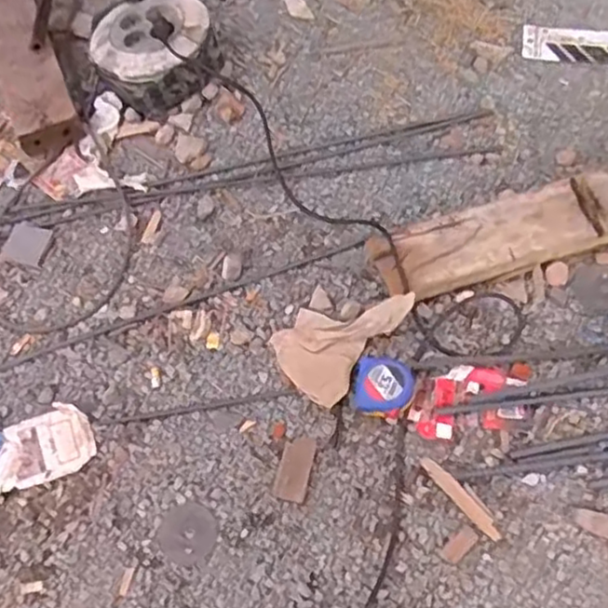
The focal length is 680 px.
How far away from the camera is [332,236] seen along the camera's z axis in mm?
960

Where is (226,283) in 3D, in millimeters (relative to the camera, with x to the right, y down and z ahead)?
(-107, -28, 930)

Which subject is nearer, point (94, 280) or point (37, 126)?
point (94, 280)

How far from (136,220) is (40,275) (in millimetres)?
157

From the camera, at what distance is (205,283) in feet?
3.066

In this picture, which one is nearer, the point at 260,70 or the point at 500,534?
the point at 500,534

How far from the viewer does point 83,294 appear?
93.6 cm

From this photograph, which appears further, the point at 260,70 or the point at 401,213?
the point at 260,70

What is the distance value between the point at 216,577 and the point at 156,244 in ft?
1.542

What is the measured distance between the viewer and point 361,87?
1104mm

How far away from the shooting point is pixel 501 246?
0.888m

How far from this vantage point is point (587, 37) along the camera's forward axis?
1.122 metres

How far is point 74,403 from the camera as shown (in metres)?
0.848

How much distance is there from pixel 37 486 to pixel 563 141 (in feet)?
2.857

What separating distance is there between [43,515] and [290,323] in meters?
0.381

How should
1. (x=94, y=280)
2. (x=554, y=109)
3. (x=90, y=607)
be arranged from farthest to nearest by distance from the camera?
(x=554, y=109)
(x=94, y=280)
(x=90, y=607)

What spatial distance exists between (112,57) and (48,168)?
0.657 feet

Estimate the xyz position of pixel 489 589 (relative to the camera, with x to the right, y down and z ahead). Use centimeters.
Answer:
(19.9, 30.7, 72.5)

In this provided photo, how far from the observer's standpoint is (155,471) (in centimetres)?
80.7

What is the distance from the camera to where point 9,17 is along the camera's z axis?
3.889 feet

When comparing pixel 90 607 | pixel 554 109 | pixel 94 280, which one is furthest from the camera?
pixel 554 109

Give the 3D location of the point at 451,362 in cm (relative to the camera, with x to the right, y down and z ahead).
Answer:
(18.5, 7.4, 85.6)

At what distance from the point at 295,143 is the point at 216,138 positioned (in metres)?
0.129
